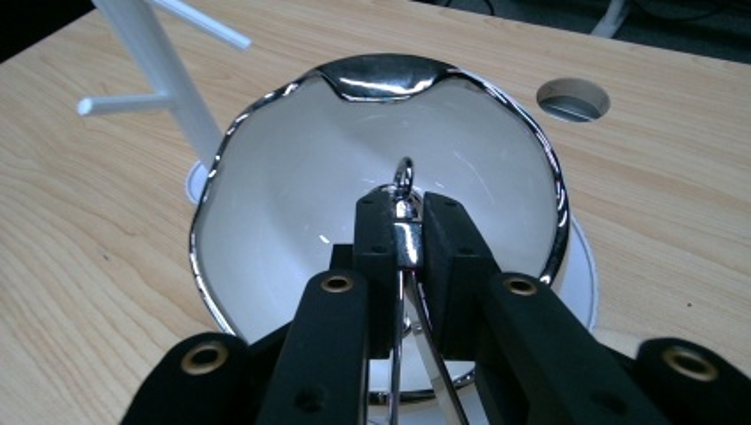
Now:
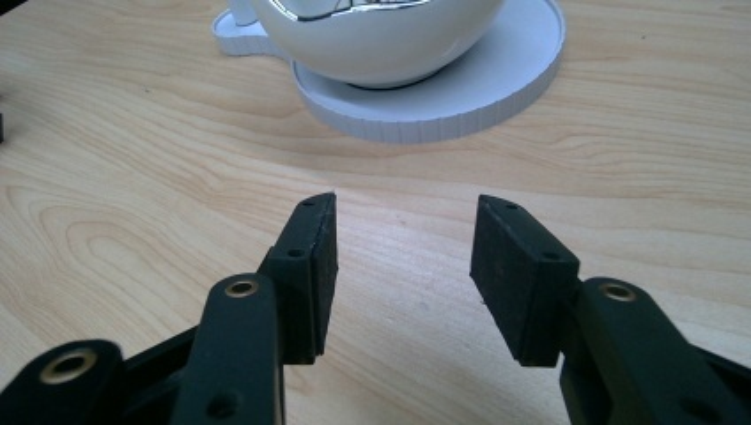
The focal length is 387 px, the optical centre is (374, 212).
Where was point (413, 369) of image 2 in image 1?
out of view
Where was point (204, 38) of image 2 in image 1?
[179, 177]
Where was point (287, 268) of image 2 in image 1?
on the gripper
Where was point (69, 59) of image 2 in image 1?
[28, 177]
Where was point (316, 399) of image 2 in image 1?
out of view
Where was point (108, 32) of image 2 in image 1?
[76, 141]
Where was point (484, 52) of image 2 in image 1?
hidden
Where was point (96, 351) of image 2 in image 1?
on the gripper
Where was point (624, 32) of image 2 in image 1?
[667, 286]
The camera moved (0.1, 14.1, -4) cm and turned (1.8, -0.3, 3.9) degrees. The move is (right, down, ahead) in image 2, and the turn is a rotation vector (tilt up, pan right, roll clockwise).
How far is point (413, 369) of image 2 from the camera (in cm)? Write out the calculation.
Match in image 1: out of view, so can't triangulate
Depth: about 13.9 cm
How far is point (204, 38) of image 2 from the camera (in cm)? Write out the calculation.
Match in image 1: (179, 177)
Lens distortion: small
Corrected for the turn = (179, 177) rotated by (-1.8, 0.3, -3.9) degrees = (180, 202)
Shift in y = 202 - 38 = 164 px
Pixels from centre = 202 - 212 = -10 px
Depth = (focal length * move down - pixels from centre * move ahead) / shift = (387 * 14.1 - (-10) * (-4)) / 164 = (5456.7 - 40) / 164 = 5416.7 / 164 = 33.0 cm
